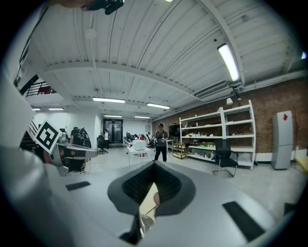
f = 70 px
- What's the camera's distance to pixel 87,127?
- approx. 3.29m
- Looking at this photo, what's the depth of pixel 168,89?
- approx. 2.63m
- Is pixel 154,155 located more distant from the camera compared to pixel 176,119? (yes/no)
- no
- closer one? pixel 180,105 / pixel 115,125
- pixel 180,105
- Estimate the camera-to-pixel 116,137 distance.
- approx. 5.23m
